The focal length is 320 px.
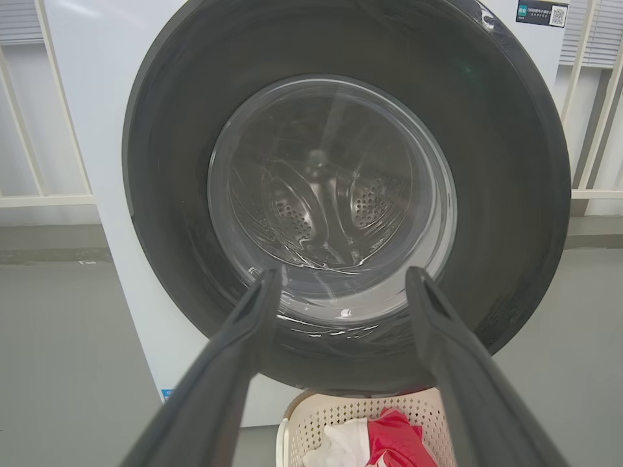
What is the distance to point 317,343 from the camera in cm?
46.0

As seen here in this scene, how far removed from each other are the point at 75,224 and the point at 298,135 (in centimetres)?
126.3

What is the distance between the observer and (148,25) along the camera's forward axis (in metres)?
0.351

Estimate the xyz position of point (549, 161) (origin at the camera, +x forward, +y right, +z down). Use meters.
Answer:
(0.244, 0.201, -0.061)

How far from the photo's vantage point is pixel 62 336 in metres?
0.926

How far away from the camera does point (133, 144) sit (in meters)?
0.370

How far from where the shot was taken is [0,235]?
1.274m

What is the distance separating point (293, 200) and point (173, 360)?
341 millimetres

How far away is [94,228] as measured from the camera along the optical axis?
50.05 inches

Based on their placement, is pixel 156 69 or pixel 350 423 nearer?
pixel 156 69

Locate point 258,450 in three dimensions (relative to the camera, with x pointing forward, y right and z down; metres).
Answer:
(0.594, -0.096, 0.401)

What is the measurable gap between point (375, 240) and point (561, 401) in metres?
0.576

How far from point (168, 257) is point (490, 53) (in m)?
0.422

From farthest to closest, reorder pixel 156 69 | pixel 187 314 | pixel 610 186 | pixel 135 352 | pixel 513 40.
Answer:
pixel 610 186, pixel 135 352, pixel 187 314, pixel 156 69, pixel 513 40

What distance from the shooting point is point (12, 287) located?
3.798ft

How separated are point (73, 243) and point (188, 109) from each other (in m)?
1.120

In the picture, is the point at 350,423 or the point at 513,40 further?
the point at 350,423

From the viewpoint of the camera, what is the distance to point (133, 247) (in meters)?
0.462

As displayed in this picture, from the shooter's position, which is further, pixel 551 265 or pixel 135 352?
pixel 135 352

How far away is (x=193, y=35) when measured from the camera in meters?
0.297

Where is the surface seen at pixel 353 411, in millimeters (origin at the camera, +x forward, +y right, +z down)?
(553, 74, 313)

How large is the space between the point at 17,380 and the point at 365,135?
0.994 metres

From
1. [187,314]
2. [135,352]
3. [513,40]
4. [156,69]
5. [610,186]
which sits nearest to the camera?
[513,40]
